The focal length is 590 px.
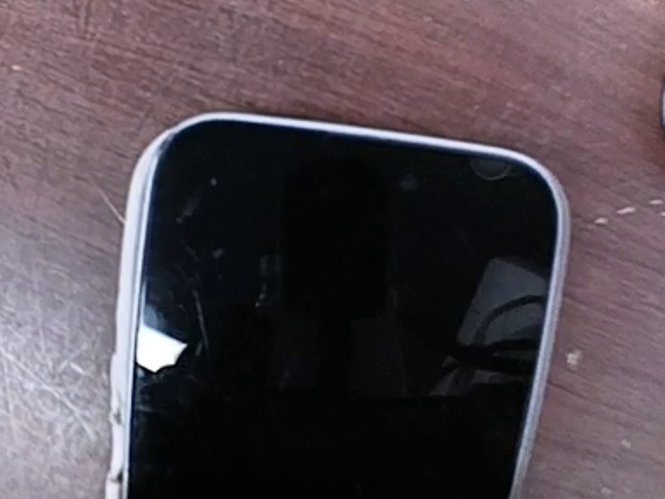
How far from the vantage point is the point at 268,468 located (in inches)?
3.88

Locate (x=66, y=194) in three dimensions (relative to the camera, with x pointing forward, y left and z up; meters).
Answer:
(0.109, 0.053, 0.011)

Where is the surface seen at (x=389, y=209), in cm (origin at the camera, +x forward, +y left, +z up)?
(9.6, -0.9, 0.7)

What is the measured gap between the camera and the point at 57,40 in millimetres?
108

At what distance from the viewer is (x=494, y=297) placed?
9.9 cm

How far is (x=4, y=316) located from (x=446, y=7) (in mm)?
114

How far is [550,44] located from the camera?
12.0cm

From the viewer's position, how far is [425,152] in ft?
0.312

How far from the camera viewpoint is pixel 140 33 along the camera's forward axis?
11.0cm

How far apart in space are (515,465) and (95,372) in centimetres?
8.4

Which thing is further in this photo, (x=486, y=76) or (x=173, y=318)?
(x=486, y=76)

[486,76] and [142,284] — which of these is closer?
[142,284]

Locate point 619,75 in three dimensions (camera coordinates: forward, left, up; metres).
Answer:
(0.122, -0.067, 0.040)

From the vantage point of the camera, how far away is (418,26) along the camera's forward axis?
116 mm

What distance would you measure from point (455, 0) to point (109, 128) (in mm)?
77

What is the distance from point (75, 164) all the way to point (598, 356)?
4.71 inches

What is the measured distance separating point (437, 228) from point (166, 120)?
5.7 cm

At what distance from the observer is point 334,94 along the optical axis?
0.114 metres

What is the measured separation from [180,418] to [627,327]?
0.098 metres

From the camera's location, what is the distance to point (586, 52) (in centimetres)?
12.1
